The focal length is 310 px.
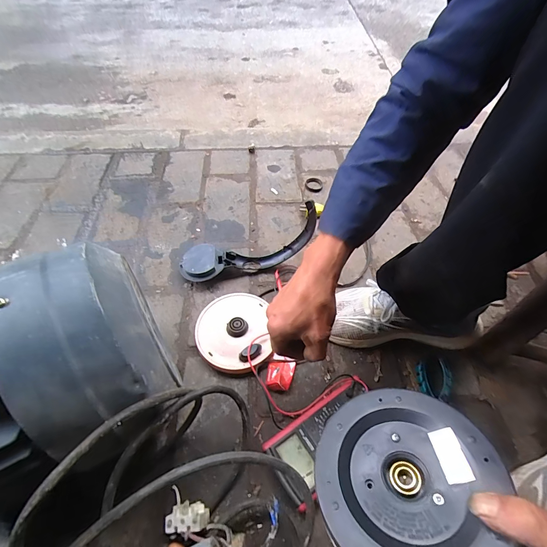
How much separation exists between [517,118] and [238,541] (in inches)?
18.66

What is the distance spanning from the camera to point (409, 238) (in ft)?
2.346

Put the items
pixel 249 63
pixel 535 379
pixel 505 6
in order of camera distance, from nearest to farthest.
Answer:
1. pixel 505 6
2. pixel 535 379
3. pixel 249 63

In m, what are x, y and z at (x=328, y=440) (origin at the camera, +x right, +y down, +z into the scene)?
(0.052, 0.157, 0.291)

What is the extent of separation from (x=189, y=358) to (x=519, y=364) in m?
0.573

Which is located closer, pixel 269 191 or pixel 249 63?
pixel 269 191

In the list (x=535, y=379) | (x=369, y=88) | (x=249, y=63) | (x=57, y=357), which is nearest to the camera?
(x=57, y=357)

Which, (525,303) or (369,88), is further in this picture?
(369,88)

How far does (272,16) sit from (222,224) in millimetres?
2301

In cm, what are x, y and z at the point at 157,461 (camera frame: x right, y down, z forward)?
(-16.1, 26.1, 42.5)

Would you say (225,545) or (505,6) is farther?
(225,545)

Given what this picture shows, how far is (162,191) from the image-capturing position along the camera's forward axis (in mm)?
792

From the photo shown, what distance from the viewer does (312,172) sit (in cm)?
84.6

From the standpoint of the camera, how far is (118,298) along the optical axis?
0.311 m

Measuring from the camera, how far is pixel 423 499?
247mm

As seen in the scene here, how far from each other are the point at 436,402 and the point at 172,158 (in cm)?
87.7

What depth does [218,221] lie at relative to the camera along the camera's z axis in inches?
28.60

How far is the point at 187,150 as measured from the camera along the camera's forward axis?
0.930 meters

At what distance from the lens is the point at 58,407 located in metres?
0.271

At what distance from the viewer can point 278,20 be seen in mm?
2163

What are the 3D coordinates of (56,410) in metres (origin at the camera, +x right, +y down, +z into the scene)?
(-0.192, 0.121, 0.271)

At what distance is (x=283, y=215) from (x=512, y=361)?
0.530 metres

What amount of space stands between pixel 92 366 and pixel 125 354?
28 mm
